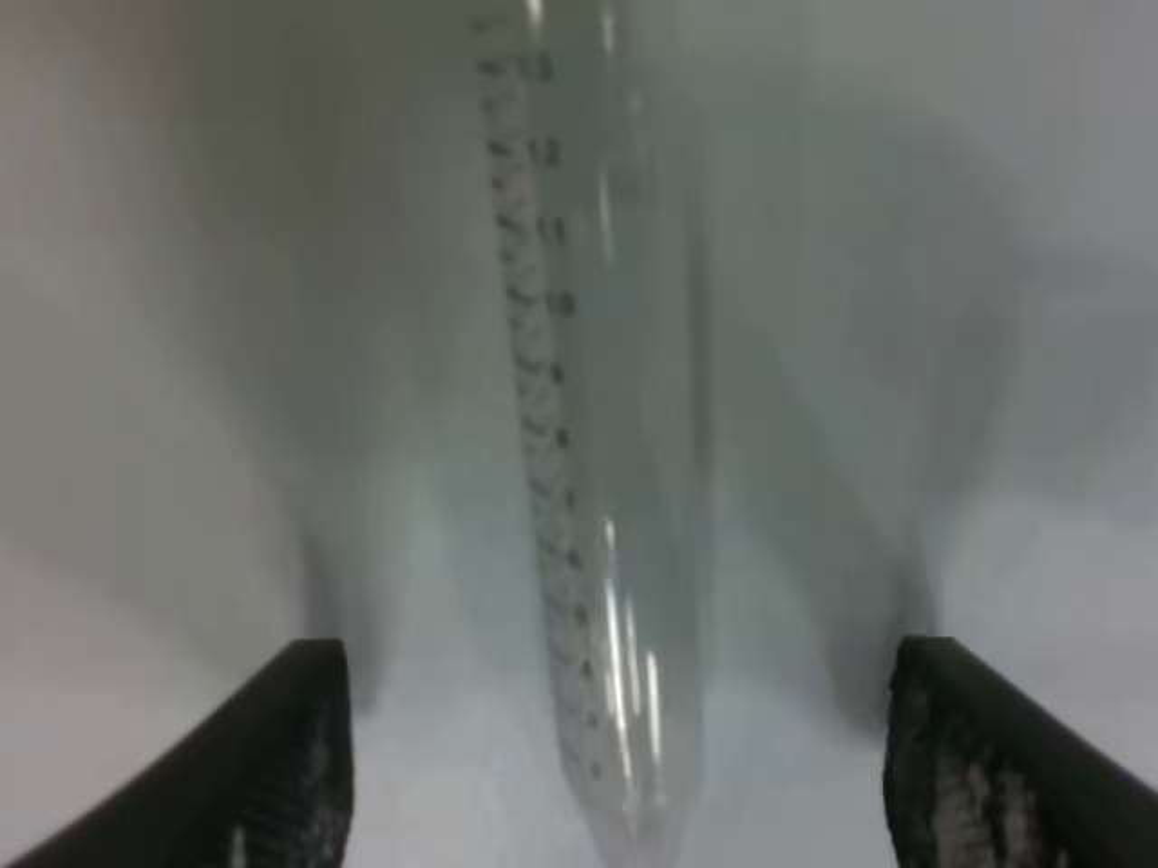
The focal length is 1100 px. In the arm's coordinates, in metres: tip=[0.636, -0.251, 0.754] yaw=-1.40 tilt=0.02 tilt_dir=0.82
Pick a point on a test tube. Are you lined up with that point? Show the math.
Test tube: at (588, 454)
Going straight down, the gripper lands at: (603, 664)
Offset right in the picture ≈ -0.002 m
Offset up in the picture ≈ 0.027 m
Picture right, in the arm's axes = (cos(yaw), sin(yaw)) = (cos(-1.40), sin(-1.40)) = (0.170, -0.985)
Picture up, in the arm's axes = (-sin(yaw), cos(yaw)) = (0.985, 0.170)
Move = offset right · picture right + offset up · picture up = -0.002 · (0.170, -0.985) + 0.027 · (0.985, 0.170) = (0.026, 0.007) m
Goal = tip + move = (0.636, -0.251) + (0.026, 0.007) = (0.662, -0.244) m
Distance to move = √(0.026² + 0.007²) = 0.027 m
Lined up (within 0.02 m)? 0.027 ≥ 0.02, so no
